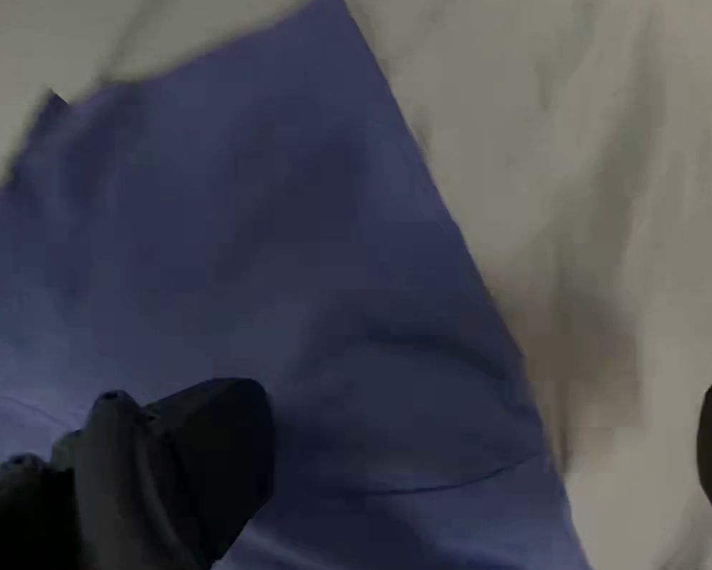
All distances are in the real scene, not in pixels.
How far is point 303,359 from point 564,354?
2.93 inches

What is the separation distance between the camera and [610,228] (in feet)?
0.367

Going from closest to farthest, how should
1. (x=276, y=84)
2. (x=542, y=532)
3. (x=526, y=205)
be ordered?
(x=542, y=532), (x=526, y=205), (x=276, y=84)

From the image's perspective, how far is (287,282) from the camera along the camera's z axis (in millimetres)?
126

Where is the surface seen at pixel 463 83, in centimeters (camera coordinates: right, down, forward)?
(3.8, -7.5, 13.5)

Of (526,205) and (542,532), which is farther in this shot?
(526,205)

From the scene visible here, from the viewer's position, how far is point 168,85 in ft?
0.515

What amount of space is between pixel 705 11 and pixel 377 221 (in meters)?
0.218

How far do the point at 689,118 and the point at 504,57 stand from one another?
8.4 cm

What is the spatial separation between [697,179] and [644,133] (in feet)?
0.091

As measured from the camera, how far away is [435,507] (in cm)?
10.3

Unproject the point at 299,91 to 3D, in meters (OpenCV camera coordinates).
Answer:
(-0.024, -0.069, 0.141)

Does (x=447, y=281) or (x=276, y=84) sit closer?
(x=447, y=281)

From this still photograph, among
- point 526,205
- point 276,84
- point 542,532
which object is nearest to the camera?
point 542,532

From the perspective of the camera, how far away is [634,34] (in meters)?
0.129

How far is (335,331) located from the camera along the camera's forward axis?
0.392 feet

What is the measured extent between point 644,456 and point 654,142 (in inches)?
4.44

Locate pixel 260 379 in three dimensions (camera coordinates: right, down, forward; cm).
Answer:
(-2.9, 2.8, 11.9)

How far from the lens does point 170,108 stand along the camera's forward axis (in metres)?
0.152

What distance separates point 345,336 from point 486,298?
0.042m

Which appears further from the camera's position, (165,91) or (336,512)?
(165,91)

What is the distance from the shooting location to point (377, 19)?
5.93 inches

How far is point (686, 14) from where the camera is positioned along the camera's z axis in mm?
128
